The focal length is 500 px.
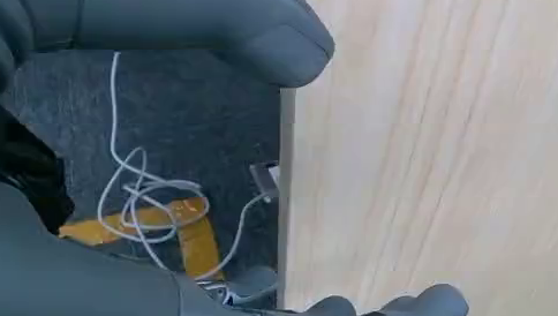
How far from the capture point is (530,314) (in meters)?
0.431

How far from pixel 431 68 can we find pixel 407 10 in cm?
3.1

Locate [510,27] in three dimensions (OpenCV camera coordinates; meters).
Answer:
(0.092, -0.052, 0.190)

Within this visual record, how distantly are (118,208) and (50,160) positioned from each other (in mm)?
495

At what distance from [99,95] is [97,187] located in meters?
0.293

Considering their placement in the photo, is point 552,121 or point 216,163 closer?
point 552,121

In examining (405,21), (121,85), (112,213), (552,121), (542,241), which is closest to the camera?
(405,21)

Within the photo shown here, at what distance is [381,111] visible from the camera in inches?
7.88

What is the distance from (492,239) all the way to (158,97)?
1014 mm

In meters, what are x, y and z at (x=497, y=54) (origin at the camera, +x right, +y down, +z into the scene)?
(0.090, -0.043, 0.197)

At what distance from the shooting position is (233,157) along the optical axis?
1.086 metres

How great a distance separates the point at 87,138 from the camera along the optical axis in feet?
3.597

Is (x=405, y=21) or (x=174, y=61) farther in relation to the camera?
(x=174, y=61)

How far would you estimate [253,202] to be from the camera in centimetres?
99.7

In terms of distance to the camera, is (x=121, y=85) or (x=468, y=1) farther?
(x=121, y=85)

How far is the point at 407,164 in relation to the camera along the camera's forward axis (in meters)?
0.229

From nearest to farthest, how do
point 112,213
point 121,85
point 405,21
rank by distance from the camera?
point 405,21 < point 112,213 < point 121,85

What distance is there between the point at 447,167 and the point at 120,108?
1.036 meters

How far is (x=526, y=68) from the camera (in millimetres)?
208

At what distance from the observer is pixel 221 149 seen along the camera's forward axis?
3.618ft

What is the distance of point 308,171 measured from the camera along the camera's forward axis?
0.211 m

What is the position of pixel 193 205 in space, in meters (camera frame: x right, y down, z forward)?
(-0.161, 0.092, 0.982)

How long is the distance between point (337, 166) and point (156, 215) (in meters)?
0.791
